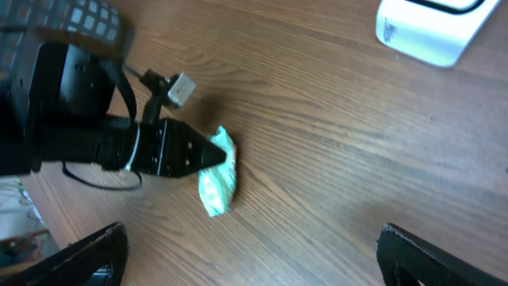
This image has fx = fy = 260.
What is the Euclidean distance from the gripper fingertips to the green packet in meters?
around 0.273 meters
